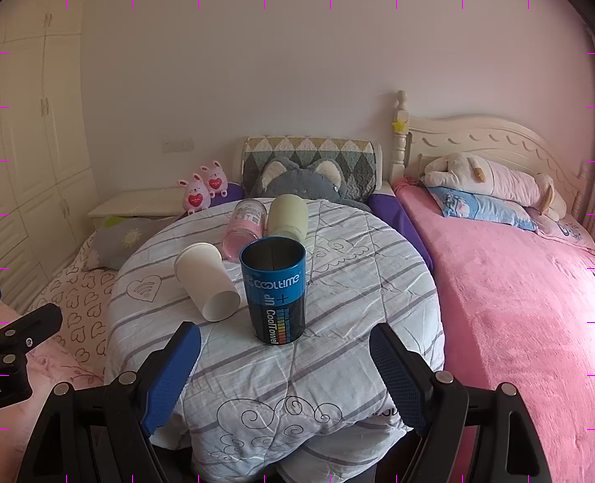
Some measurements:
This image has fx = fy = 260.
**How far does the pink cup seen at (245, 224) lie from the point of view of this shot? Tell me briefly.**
Roughly 0.412 m from the viewpoint.

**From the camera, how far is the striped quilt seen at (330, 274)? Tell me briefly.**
Looks like 0.397 m.

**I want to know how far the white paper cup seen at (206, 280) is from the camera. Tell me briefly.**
0.299 m, roughly.

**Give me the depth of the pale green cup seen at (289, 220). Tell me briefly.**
Maybe 0.433 m.

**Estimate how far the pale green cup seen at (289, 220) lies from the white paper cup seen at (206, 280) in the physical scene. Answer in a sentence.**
I'd say 0.186 m.

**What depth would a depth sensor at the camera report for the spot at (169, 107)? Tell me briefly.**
Maybe 1.327 m.

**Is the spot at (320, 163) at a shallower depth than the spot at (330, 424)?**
Nope

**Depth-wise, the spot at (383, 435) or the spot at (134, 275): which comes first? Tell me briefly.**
Should be the spot at (383, 435).

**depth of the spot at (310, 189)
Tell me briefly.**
Maybe 1.104 m.

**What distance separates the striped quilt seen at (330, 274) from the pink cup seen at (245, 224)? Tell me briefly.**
approx 0.158 m

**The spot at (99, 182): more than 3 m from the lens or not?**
Nope

